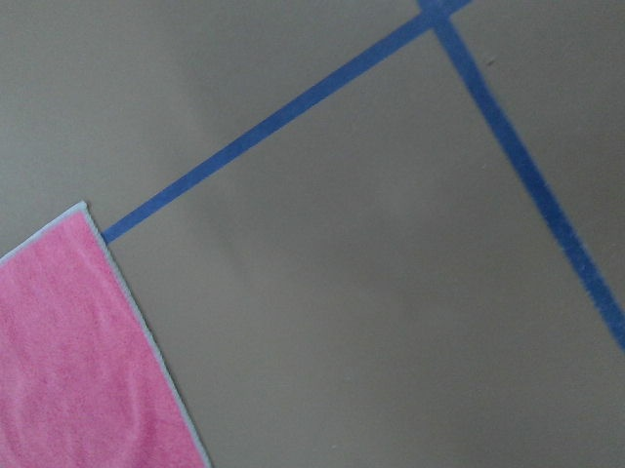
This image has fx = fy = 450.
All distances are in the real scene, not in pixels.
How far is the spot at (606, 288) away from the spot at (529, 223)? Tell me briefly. About 4.9 cm, straight-line.
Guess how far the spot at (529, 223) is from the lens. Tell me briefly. Maybe 23.4 cm.
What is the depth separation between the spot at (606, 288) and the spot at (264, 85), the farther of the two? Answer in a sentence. My estimate is 4.9 cm.
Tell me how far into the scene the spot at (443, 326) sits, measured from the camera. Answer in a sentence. It's about 25.6 cm away.
